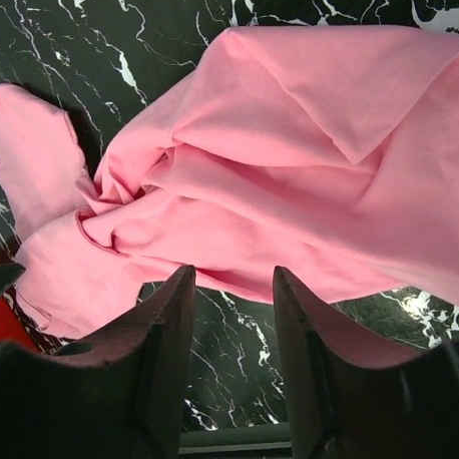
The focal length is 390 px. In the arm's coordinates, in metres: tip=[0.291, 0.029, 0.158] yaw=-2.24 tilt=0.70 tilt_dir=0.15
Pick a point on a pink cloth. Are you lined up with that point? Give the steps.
Pink cloth: at (366, 158)
Where the gripper would land if lowered vertically: (344, 179)
Offset right in the picture ≈ 0.013 m
Offset up in the picture ≈ 0.017 m
Picture right, in the arm's axes = (cos(yaw), sin(yaw)) = (cos(-2.24), sin(-2.24)) = (-0.620, -0.784)
Picture up, in the arm's axes = (-sin(yaw), cos(yaw)) = (0.784, -0.620)
Move = offset right × picture right + offset up × picture up = 0.013 × (-0.620, -0.784) + 0.017 × (0.784, -0.620) = (0.005, -0.021) m
New position = tip + move = (0.291, 0.029) + (0.005, -0.021) = (0.296, 0.008) m
Length of the move = √(0.005² + (-0.021)²) = 0.022 m
Lined up (within 0.02 m)? 0.022 ≥ 0.02, so no
